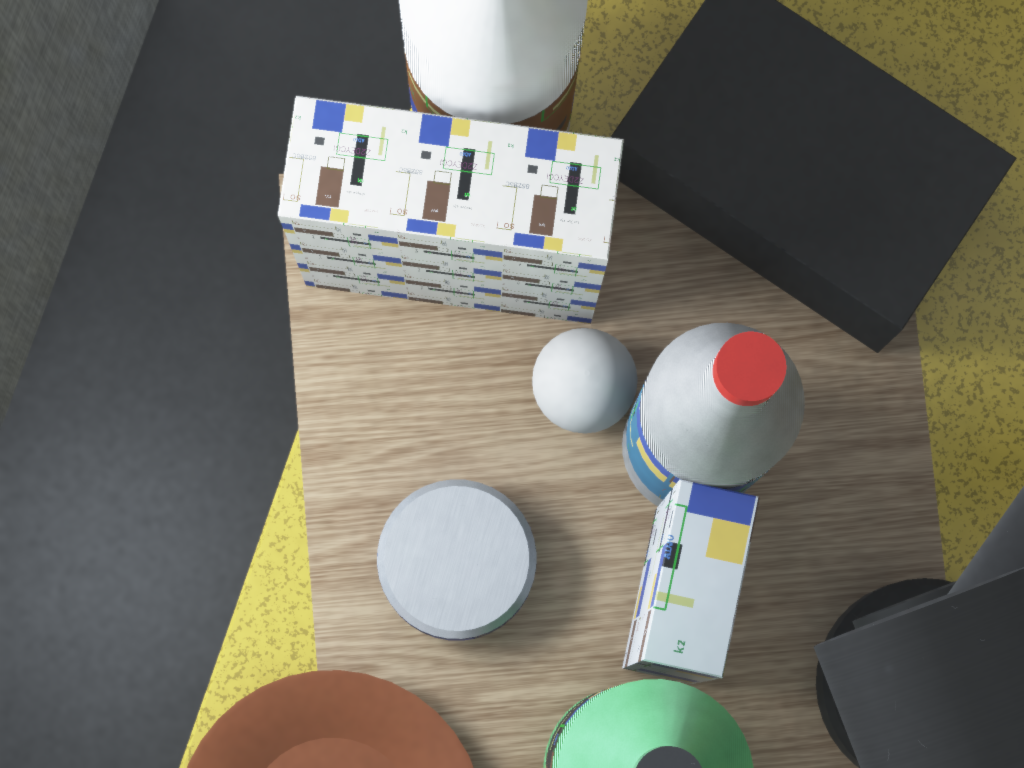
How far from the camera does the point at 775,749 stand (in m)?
1.313

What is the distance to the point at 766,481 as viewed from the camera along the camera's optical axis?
1.333 m

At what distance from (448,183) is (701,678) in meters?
0.278

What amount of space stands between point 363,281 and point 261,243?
2.585 ft

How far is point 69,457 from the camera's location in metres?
2.052

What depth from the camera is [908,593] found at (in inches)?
50.82

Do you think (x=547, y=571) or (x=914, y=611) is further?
(x=547, y=571)

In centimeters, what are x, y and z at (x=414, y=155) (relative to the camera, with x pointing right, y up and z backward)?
(-4.7, 10.9, -116.3)

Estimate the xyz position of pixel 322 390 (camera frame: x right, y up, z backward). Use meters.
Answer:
(-0.104, -0.004, -1.337)

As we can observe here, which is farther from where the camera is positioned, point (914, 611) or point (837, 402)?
point (837, 402)

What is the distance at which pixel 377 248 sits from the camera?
120.7 cm

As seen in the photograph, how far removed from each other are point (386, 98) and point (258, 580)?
85.3 centimetres

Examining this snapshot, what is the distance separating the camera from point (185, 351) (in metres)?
2.065

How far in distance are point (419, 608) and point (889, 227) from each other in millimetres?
318

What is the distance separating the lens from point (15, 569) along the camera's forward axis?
6.686ft

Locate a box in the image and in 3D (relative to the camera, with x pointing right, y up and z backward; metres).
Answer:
(691, 583), at (0.086, -0.095, -1.158)

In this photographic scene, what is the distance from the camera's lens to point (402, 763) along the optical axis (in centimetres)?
130.4

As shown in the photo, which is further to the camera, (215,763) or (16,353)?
(16,353)
